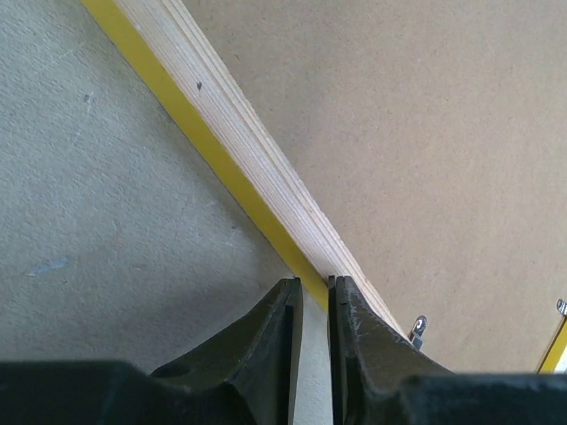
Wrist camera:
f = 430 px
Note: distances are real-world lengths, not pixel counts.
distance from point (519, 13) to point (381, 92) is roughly 0.113 m
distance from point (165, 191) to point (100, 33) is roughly 0.046 m
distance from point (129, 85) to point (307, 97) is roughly 0.056 m
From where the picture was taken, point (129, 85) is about 0.128 m away.
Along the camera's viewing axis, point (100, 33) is 0.123 m out.
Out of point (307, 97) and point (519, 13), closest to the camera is point (307, 97).
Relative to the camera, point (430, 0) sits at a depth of 0.179 m.
